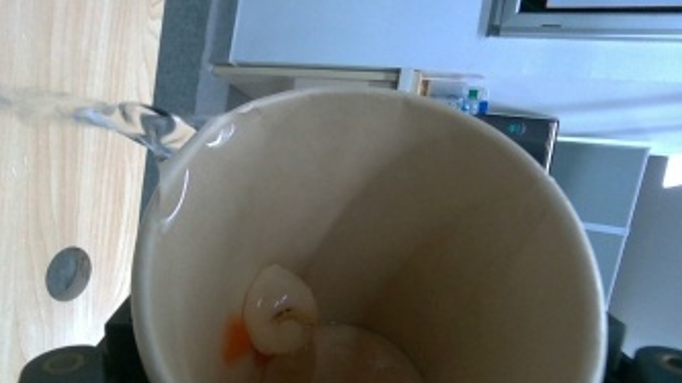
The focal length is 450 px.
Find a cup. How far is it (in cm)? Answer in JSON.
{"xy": [357, 187], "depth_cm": 11.5}
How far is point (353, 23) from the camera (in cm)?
141.4
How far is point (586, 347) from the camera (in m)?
0.069
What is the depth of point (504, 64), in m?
1.284
